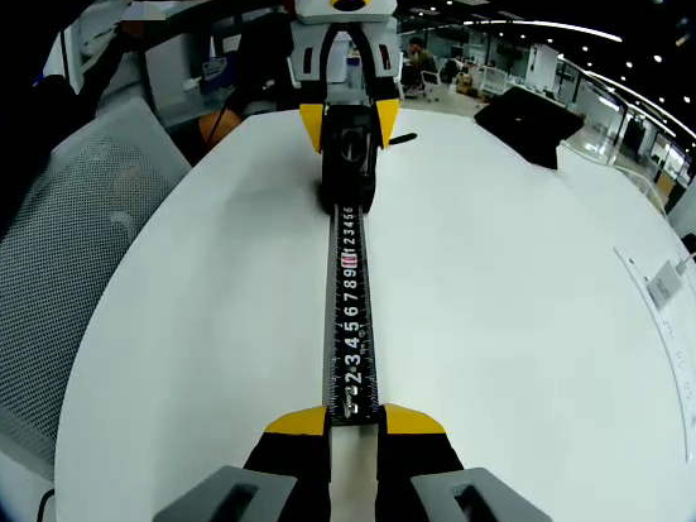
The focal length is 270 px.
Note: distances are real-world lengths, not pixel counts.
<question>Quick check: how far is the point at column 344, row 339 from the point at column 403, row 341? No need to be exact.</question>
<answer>Roughly 4 centimeters.</answer>
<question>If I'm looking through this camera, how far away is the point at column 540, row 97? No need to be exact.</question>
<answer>Roughly 35 centimeters.</answer>
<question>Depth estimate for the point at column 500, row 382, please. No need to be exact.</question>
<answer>Roughly 13 centimeters.</answer>
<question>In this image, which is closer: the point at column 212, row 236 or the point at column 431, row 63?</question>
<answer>The point at column 212, row 236.</answer>
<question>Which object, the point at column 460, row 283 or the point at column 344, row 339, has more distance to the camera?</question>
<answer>The point at column 460, row 283.</answer>
